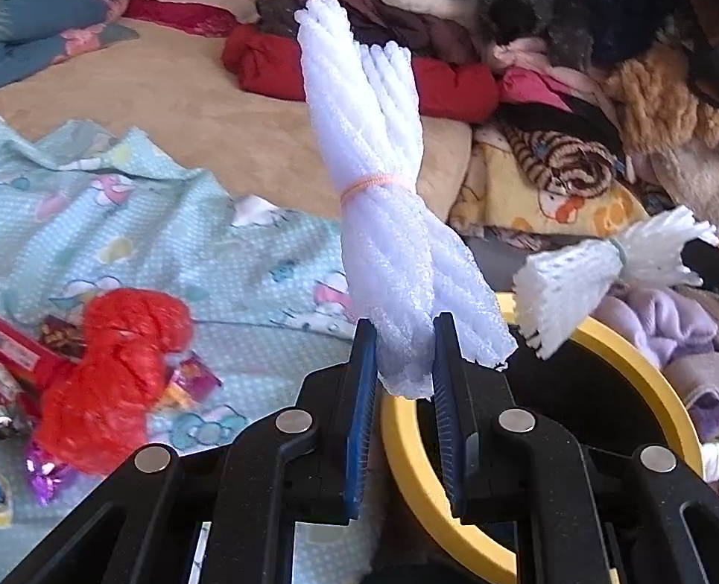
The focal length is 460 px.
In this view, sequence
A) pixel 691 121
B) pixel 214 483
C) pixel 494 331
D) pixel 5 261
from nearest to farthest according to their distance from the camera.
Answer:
1. pixel 214 483
2. pixel 494 331
3. pixel 5 261
4. pixel 691 121

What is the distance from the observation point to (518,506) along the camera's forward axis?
0.224 ft

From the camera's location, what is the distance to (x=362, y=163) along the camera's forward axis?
135 millimetres

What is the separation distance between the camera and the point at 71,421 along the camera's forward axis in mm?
196

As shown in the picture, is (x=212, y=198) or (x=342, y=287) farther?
(x=212, y=198)

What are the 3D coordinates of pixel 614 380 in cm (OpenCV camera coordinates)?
(23.7, 9.1, 38.1)

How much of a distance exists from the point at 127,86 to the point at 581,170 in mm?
853

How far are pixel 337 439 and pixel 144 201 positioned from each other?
0.407 meters

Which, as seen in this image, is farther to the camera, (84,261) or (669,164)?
(669,164)

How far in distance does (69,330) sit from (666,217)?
1.336ft

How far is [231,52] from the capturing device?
785mm

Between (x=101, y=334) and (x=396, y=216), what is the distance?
20.6 centimetres

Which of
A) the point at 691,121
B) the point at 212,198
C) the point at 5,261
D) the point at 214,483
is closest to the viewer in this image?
the point at 214,483

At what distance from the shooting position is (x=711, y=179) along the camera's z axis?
2.194ft

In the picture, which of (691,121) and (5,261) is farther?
(691,121)

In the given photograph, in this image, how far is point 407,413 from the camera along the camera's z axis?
279 mm

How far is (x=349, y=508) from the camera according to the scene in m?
0.072

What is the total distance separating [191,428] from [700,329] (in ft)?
2.382

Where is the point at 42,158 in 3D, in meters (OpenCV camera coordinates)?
(-0.354, -0.131, 0.403)

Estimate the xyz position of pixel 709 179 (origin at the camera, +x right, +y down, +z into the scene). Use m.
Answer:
(0.668, -0.194, 0.670)

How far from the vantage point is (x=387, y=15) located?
32.34 inches

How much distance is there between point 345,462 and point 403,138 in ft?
0.342

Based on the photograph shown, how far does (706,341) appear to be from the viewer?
0.588 meters
